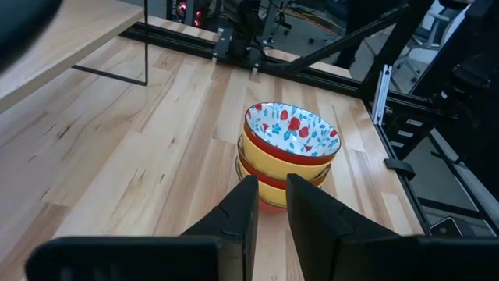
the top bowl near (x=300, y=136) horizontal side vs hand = right
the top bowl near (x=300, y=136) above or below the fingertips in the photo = above
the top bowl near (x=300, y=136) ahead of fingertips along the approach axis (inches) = 10
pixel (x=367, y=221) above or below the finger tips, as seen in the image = below
